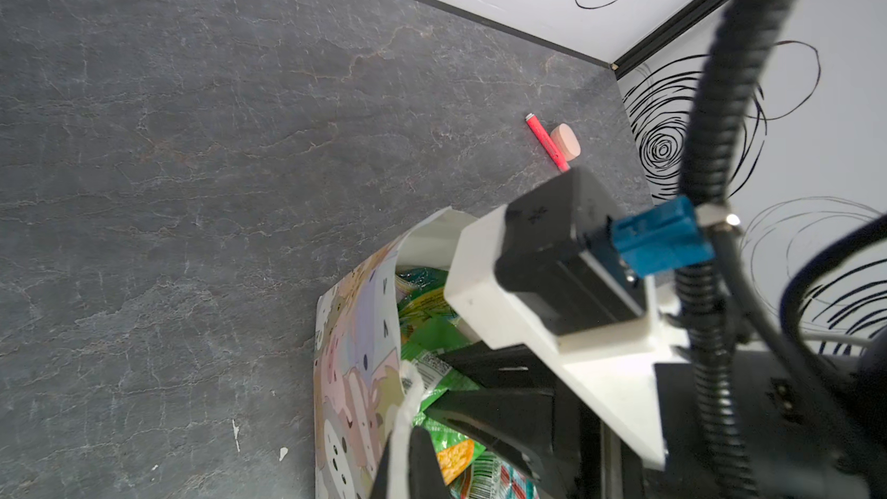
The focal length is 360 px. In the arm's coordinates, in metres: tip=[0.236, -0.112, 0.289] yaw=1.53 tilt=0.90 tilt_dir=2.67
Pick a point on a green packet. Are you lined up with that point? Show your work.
Green packet: pixel (457, 449)
Spot straight below the gripper: (268, 389)
Offset right in the image ≈ 0.075 m
Offset up in the image ≈ -0.022 m
Image right, in the arm's axes = (cos(yaw), sin(yaw)) = (cos(1.53), sin(1.53)) = (0.041, 0.999)
Image up, in the arm's axes = (-sin(yaw), cos(yaw)) = (-0.999, 0.041)
Move = offset right * image right + offset up * image up = 0.075 * (0.041, 0.999) + (-0.022) * (-0.999, 0.041) = (0.025, 0.074) m
Target = tip + move = (0.236, -0.112) + (0.025, 0.074) = (0.261, -0.038) m
Length of the move = sqrt(0.025^2 + 0.074^2) = 0.078 m
Lined up (within 0.02 m)? 0.078 >= 0.02, so no
